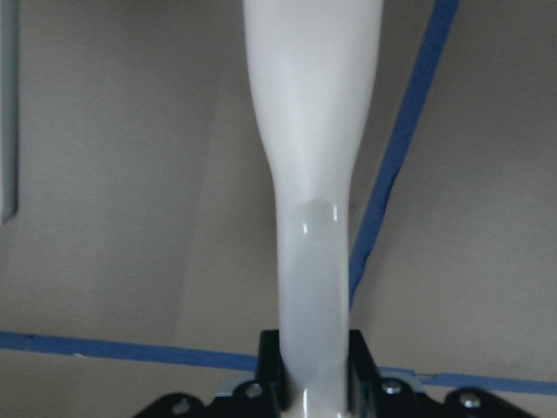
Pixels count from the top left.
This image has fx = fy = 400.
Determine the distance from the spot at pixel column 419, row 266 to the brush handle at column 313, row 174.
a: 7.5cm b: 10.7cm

b

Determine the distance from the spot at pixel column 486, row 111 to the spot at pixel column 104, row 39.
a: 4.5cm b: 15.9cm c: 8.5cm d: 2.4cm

b

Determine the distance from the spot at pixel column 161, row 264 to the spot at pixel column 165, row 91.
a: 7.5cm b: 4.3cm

a

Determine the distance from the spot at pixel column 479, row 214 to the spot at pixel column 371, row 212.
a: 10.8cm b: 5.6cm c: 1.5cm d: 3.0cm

b

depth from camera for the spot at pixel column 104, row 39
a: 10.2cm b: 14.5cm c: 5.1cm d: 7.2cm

b

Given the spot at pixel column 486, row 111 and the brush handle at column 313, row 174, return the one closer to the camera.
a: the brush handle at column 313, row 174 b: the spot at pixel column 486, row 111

a

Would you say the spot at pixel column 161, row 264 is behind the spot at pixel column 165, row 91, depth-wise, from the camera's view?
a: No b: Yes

b

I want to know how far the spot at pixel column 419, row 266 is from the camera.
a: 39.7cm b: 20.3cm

b

